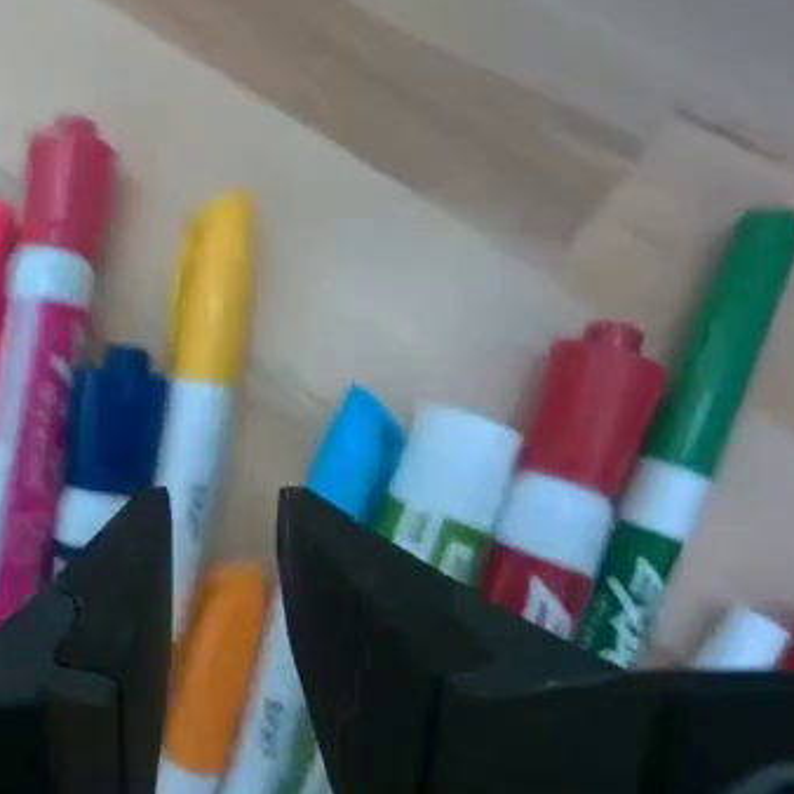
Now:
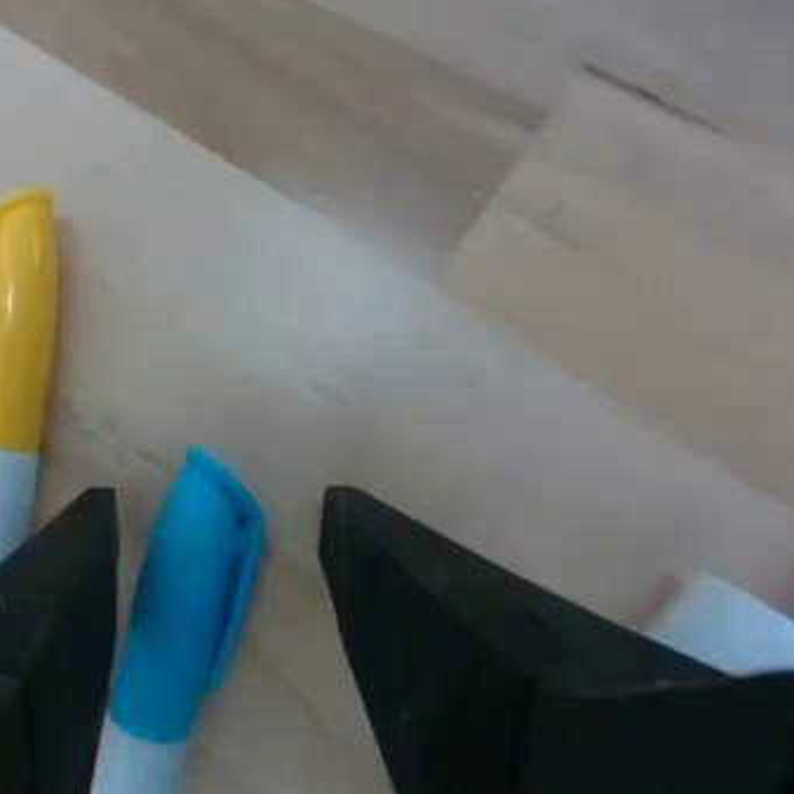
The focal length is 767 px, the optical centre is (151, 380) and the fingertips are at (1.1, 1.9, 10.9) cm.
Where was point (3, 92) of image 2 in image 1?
[209, 118]
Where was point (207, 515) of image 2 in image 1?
[366, 437]
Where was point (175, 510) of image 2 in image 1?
[337, 435]
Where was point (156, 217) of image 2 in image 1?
[328, 218]
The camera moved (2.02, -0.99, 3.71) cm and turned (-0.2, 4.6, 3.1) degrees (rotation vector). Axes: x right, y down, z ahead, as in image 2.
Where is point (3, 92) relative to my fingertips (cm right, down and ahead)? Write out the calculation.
In image 1: (209, 118)
Lens distortion: small
Without the rotation = (209, 118) rotated by (0.2, -4.6, -3.1) degrees = (133, 114)
Shift in x = 133 − 3 = 130 px
Pixels from centre = 133 − 151 = -18 px
Depth = (focal length × move right − pixels from centre × move ahead) ÷ shift = (767 × 2.02 − (-18) × 3.71) ÷ 130 = (1549.34 − (-66.78)) ÷ 130 = 1616.12 ÷ 130 = 12.4 cm
Right of the camera = (x − centre x) × depth ÷ focal length = (3 − 151) × 12.4 ÷ 767 = -2.4 cm
Down from the camera = (y − centre y) × depth ÷ focal length = (92 − 380) × 12.4 ÷ 767 = -4.7 cm
Offset = (right, down, depth) − fingertips = (-2.4, -4.7, 12.4) − (1.1, 1.9, 10.9) = (-3.5, -6.6, 1.5) cm
Is that point where the fingertips would close? no
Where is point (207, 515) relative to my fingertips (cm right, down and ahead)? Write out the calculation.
In image 1: (366, 437)
Lens distortion: small
Without the rotation = (366, 437) rotated by (0.2, -4.6, -3.1) degrees = (304, 423)
Shift in x = 304 − 207 = 97 px
Pixels from centre = 304 − 151 = 153 px
Depth = (focal length × move right − pixels from centre × move ahead) ÷ shift = (767 × 2.02 − 153 × 3.71) ÷ 97 = (1549.34 − 567.63) ÷ 97 = 981.71 ÷ 97 = 10.1 cm
Right of the camera = (x − centre x) × depth ÷ focal length = (207 − 151) × 10.1 ÷ 767 = 0.7 cm
Down from the camera = (y − centre y) × depth ÷ focal length = (515 − 380) × 10.1 ÷ 767 = 1.8 cm
Offset = (right, down, depth) − fingertips = (0.7, 1.8, 10.1) − (1.1, 1.9, 10.9) = (-0.4, -0.1, -0.8) cm
Is that point where the fingertips would close? yes
